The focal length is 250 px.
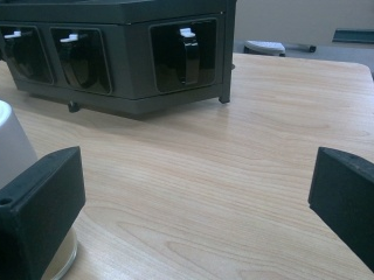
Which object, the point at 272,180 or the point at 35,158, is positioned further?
the point at 272,180

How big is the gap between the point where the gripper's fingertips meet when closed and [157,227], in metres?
0.128

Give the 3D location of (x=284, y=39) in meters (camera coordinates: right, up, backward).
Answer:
(0.592, 0.616, -1.575)

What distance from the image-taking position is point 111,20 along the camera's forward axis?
27.5cm

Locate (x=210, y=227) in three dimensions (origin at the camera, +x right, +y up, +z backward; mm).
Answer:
(20, -74, -217)

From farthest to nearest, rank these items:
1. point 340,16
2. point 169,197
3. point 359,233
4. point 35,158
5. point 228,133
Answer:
1. point 340,16
2. point 228,133
3. point 169,197
4. point 35,158
5. point 359,233

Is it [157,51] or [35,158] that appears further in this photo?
[157,51]

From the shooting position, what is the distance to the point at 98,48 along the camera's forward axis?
0.299 meters

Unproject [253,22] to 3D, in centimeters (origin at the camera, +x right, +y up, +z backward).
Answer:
(41.0, 73.3, -160.4)

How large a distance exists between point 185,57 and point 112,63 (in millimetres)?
89

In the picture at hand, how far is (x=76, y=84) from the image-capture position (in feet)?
1.091

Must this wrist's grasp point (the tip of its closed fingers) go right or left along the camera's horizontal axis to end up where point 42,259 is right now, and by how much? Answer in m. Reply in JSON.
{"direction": "left", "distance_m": 0.042}

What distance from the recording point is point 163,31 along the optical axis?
28.5cm

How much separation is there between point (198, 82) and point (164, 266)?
225 millimetres

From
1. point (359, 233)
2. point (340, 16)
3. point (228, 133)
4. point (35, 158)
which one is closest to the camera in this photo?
point (359, 233)

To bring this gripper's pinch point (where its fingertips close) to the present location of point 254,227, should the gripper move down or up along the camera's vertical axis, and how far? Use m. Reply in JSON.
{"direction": "down", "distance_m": 0.067}

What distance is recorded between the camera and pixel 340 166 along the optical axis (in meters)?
0.083

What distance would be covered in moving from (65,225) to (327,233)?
0.206 meters

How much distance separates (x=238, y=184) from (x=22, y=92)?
0.430m

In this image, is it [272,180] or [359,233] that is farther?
[272,180]

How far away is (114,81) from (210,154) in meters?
0.153

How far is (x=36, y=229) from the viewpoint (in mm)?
64

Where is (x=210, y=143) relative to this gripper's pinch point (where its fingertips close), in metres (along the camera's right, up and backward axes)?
(0.026, 0.003, -0.199)

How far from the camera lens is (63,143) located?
31.9 centimetres

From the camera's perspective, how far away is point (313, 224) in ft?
0.712

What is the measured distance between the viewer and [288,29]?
5.031 feet

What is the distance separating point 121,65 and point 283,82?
0.286 meters
